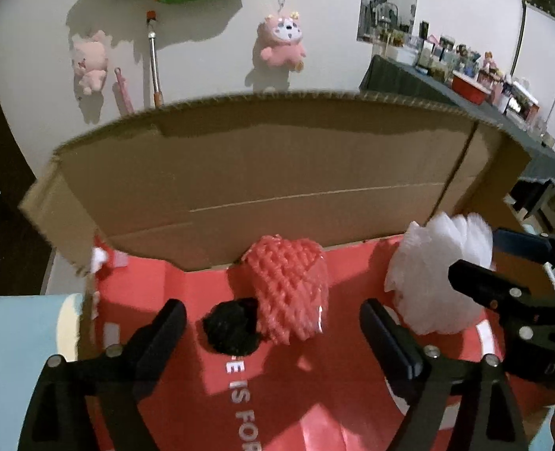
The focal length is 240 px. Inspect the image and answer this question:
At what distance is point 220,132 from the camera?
12.1 centimetres

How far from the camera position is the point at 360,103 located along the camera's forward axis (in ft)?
0.402

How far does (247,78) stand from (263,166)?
93.9 centimetres

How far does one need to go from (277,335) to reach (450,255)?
13.5cm

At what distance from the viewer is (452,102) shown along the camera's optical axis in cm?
52.0

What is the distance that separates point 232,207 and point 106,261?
100mm

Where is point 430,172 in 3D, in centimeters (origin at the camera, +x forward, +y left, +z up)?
(17.8, -13.5, 4.8)

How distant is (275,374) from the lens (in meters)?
0.149

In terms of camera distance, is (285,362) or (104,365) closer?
(104,365)

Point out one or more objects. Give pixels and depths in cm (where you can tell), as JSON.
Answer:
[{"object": "open cardboard box", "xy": [272, 175], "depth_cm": 15.3}, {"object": "white foam net", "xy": [437, 274]}, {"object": "pink foam net", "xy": [292, 289]}]

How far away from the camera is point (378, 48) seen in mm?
798

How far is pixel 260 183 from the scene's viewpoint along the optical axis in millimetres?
156

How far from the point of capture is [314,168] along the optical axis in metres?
0.155

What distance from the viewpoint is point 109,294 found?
0.129 metres

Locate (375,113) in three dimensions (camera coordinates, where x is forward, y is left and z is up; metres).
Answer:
(0.128, -0.060, 0.069)

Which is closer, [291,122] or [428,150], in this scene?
[291,122]

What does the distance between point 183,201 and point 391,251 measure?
189mm

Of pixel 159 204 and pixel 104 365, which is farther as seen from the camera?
pixel 159 204
